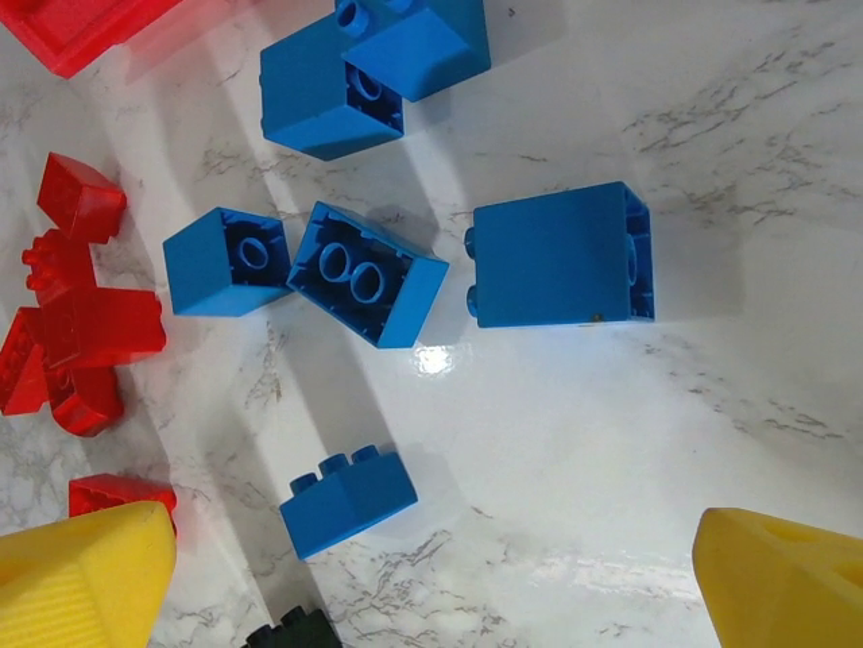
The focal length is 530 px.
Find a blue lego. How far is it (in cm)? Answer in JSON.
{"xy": [564, 257], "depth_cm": 12.5}
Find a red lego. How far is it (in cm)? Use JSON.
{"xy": [78, 199], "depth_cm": 27.2}
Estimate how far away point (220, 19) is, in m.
0.246
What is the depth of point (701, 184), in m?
0.138
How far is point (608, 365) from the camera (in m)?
0.150
